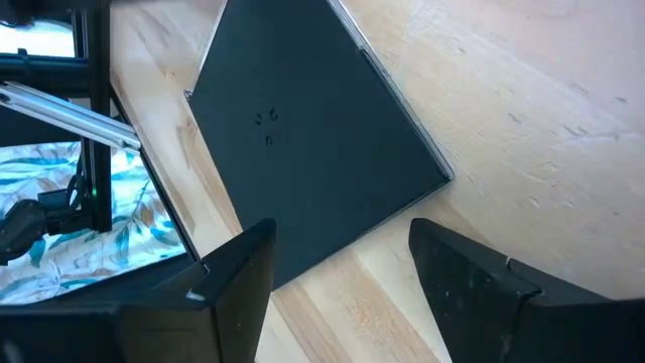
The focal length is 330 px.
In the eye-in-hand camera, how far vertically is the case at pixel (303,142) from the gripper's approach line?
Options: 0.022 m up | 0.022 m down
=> 0.022 m up
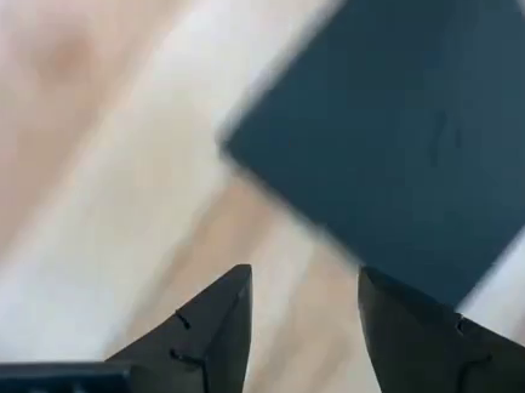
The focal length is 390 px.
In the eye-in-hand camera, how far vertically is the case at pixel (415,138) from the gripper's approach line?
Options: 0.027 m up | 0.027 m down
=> 0.027 m up
